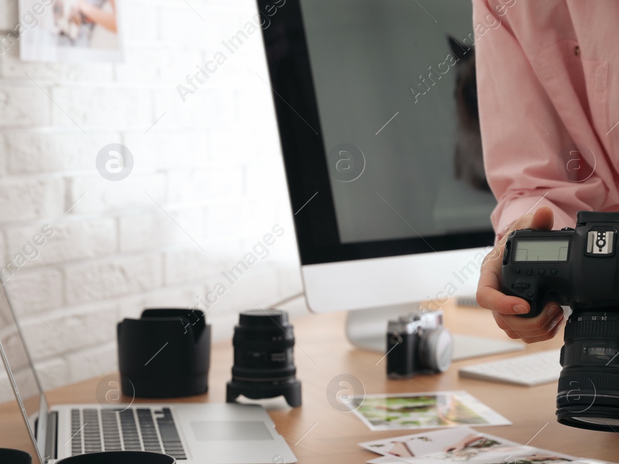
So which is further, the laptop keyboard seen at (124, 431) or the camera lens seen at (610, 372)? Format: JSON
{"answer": "laptop keyboard"}
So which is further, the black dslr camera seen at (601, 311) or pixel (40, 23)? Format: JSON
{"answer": "pixel (40, 23)"}
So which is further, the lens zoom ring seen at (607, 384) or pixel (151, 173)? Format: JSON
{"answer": "pixel (151, 173)"}
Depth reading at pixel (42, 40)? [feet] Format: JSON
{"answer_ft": 4.9}
